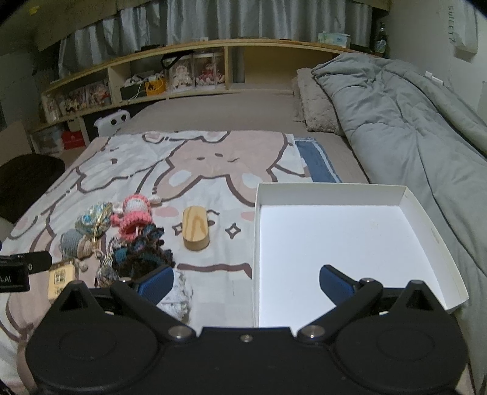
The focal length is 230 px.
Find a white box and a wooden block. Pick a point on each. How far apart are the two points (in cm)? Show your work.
White box: at (376, 232), depth ≈ 37.1 cm
Wooden block: at (195, 220), depth ≈ 39.2 cm
Offset across the image ≈ 33.0 cm
Depth offset = 39.2 - 37.1 = 2.1 cm
Total distance = √(offset across the image² + depth offset²) = √(33.0² + 2.1²) = 33.1 cm
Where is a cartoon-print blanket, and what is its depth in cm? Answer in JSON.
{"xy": [213, 170], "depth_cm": 53.9}
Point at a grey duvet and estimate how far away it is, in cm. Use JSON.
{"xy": [411, 133], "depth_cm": 49.3}
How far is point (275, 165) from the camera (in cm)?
54.6
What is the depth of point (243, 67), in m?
1.225
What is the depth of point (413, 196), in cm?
36.9
